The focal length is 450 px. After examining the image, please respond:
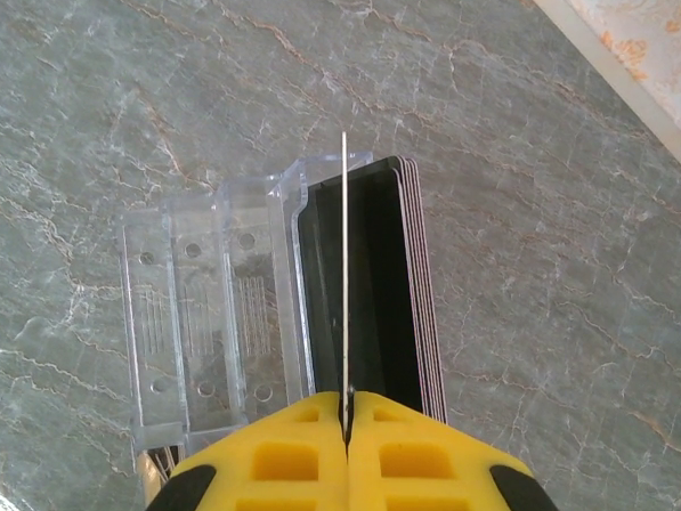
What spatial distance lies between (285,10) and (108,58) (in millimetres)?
94

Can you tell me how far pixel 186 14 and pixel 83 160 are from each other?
0.091m

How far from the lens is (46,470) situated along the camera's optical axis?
20.7 cm

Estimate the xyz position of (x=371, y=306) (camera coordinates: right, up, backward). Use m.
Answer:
(0.009, -0.015, -0.131)

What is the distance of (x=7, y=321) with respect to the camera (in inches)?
8.16

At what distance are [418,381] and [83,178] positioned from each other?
188mm

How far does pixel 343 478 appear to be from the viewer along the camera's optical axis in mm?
61

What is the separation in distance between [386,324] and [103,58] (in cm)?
19.9

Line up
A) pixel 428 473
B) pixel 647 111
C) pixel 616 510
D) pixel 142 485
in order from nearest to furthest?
pixel 428 473 → pixel 142 485 → pixel 616 510 → pixel 647 111

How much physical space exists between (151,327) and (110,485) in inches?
2.95

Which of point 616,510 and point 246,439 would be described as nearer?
point 246,439

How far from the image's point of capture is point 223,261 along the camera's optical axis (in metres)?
0.225

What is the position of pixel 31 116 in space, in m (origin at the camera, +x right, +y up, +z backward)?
(-0.148, 0.066, -0.214)

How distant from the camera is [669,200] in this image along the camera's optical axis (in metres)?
0.276

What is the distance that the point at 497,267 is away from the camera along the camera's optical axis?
25.2 centimetres

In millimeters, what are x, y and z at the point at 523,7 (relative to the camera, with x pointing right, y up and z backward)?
(111, 151, -264)

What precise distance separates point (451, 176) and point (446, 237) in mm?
35

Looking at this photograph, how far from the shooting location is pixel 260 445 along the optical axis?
2.77 inches

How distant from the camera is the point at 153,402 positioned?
216 millimetres

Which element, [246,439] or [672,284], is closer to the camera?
[246,439]

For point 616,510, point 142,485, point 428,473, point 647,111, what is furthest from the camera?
point 647,111

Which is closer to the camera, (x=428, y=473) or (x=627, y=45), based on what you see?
(x=428, y=473)

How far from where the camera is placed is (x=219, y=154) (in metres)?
0.228
